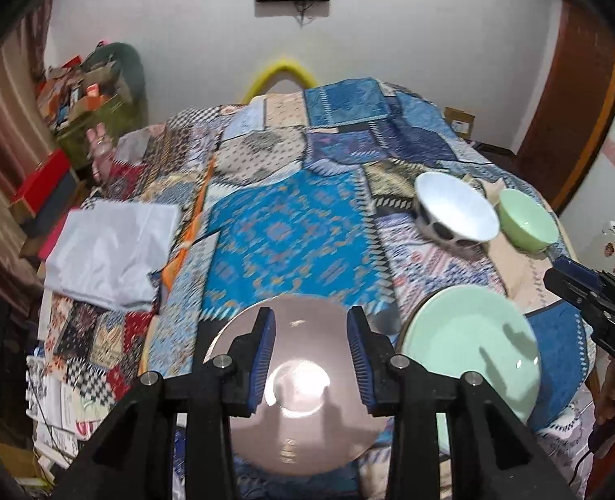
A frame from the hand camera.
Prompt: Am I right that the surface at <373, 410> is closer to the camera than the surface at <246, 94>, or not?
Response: Yes

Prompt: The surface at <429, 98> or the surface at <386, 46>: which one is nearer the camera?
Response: The surface at <386, 46>

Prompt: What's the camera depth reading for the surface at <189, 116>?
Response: About 30.7 inches

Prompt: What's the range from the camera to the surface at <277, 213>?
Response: About 13.8 inches

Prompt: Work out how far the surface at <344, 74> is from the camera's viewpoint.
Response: About 49.0 inches

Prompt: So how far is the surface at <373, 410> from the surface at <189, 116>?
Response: About 40.2 inches

